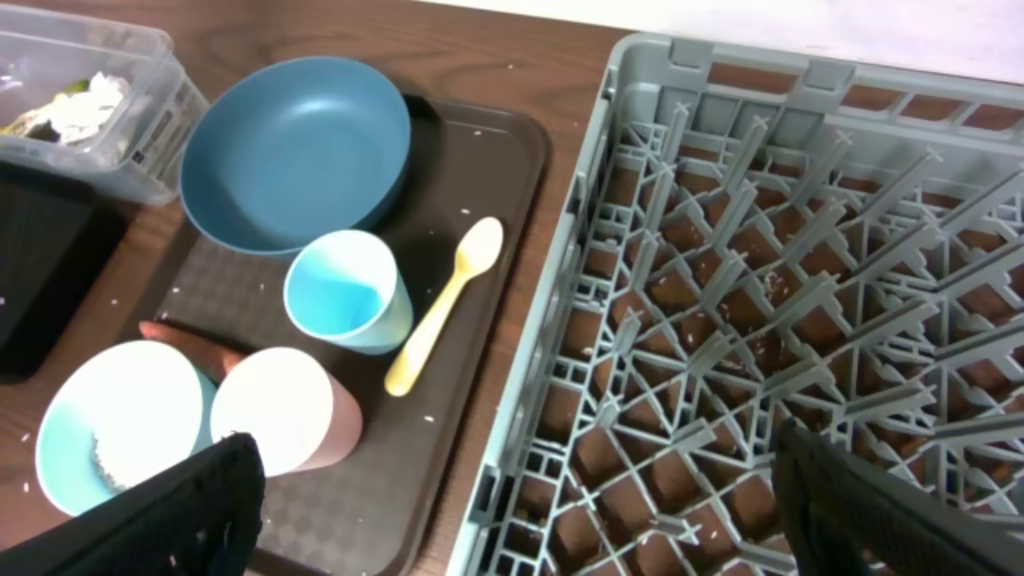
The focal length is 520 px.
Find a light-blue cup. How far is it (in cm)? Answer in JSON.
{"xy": [346, 296], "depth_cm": 38.4}
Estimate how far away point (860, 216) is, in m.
0.40
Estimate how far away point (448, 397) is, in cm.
38.6
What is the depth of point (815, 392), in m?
0.36
